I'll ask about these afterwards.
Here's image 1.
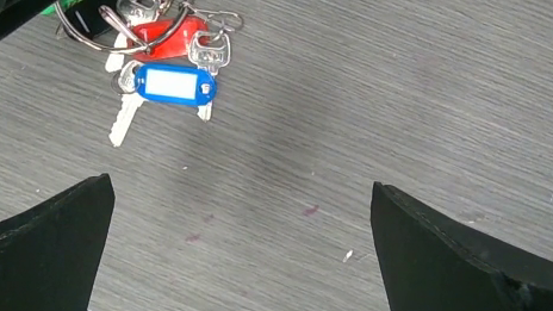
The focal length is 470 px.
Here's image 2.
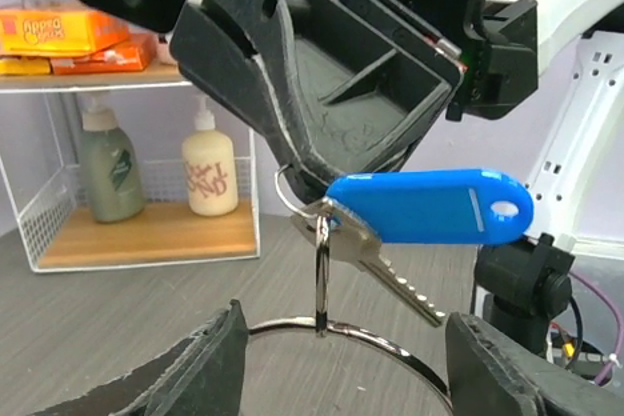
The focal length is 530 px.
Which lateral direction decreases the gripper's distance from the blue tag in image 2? right
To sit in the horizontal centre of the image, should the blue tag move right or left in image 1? right
